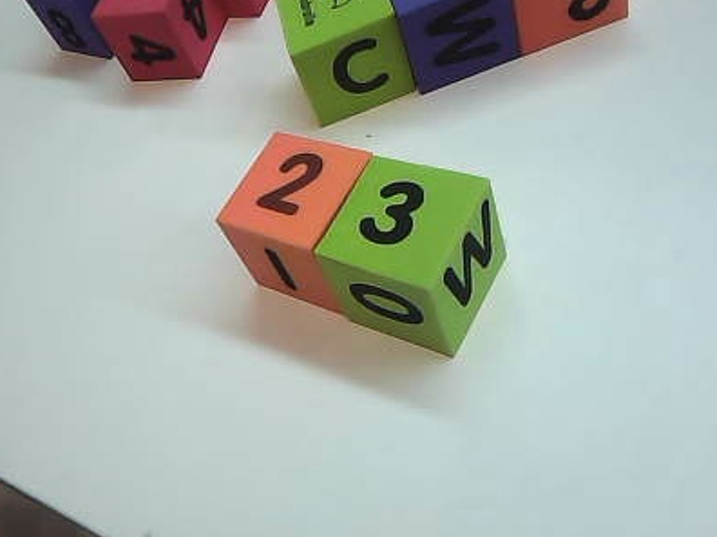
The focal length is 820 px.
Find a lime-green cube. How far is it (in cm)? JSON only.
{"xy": [410, 255], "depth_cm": 29.4}
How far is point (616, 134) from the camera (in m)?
0.35
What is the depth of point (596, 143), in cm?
34.9
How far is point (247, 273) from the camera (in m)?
0.38
